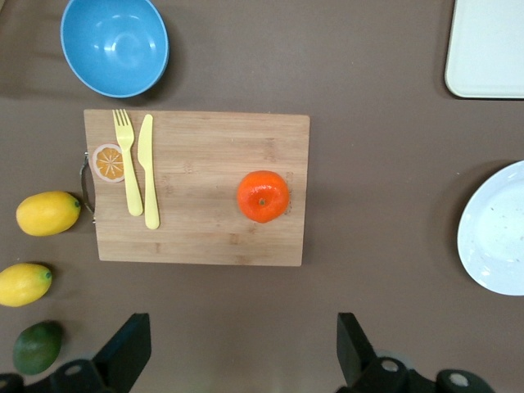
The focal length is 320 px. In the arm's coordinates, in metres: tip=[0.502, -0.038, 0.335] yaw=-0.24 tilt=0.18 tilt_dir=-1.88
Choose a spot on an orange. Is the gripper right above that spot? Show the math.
Orange: pixel (263, 192)
Going straight down, the gripper lands at: (259, 192)
Offset right in the image ~ 0.005 m
Offset up in the image ~ -0.001 m
Image right, in the arm's axes = (cos(yaw), sin(yaw)) = (cos(-0.24), sin(-0.24)) = (0.971, -0.238)
Image up, in the arm's axes = (-sin(yaw), cos(yaw)) = (0.238, 0.971)
Move = offset right * image right + offset up * image up = 0.005 * (0.971, -0.238) + (-0.001) * (0.238, 0.971) = (0.005, -0.002) m
New position = tip + move = (0.502, -0.038) + (0.005, -0.002) = (0.507, -0.040) m
Distance to move = sqrt(0.005**2 + (-0.002)**2) = 0.005 m
Lined up (within 0.02 m)? 0.005 < 0.02, so yes
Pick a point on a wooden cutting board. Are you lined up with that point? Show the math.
Wooden cutting board: pixel (205, 151)
Going straight down, the gripper lands at: (259, 192)
Offset right in the image ~ -0.080 m
Offset up in the image ~ 0.050 m
Image right, in the arm's axes = (cos(yaw), sin(yaw)) = (cos(-0.24), sin(-0.24)) = (0.971, -0.238)
Image up, in the arm's axes = (-sin(yaw), cos(yaw)) = (0.238, 0.971)
Move = offset right * image right + offset up * image up = -0.080 * (0.971, -0.238) + 0.050 * (0.238, 0.971) = (-0.066, 0.068) m
New position = tip + move = (0.502, -0.038) + (-0.066, 0.068) = (0.436, 0.030) m
Distance to move = sqrt((-0.066)**2 + 0.068**2) = 0.095 m
Lined up (within 0.02 m)? 0.095 >= 0.02, so no
